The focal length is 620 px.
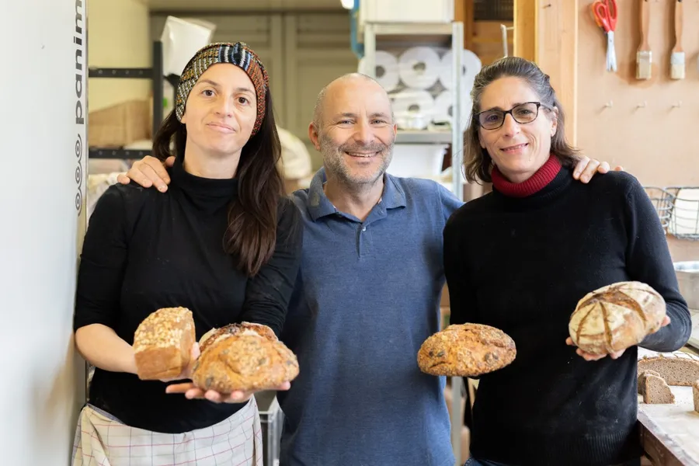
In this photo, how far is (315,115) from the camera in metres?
1.84

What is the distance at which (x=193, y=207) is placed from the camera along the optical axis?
1.45 meters

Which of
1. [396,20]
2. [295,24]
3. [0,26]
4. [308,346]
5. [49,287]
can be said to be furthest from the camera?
[295,24]

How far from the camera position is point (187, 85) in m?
1.47

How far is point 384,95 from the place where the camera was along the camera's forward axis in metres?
1.75

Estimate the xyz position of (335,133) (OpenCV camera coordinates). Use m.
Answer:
(-0.04, -0.28, 1.72)

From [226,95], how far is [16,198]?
1.68 feet

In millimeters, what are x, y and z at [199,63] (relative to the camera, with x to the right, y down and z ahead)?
(-353, -400, 1457)

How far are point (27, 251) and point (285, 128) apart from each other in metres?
4.31

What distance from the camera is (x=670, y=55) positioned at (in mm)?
2582

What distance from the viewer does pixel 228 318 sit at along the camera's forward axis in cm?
140

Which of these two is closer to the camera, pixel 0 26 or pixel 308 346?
pixel 0 26

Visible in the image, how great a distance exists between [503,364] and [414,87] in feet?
6.86

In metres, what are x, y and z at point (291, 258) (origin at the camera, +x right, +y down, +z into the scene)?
(-0.14, 0.06, 1.52)

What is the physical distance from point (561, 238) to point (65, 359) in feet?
3.74

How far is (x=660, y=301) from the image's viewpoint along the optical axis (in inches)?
50.3

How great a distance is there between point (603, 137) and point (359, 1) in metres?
1.44

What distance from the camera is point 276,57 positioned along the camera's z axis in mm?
5305

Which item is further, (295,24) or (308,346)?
(295,24)

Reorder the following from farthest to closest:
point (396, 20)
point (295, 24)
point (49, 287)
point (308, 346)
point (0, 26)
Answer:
1. point (295, 24)
2. point (396, 20)
3. point (308, 346)
4. point (49, 287)
5. point (0, 26)

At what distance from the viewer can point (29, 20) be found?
1127mm

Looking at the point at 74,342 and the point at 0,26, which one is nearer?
the point at 0,26

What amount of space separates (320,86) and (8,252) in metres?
4.46
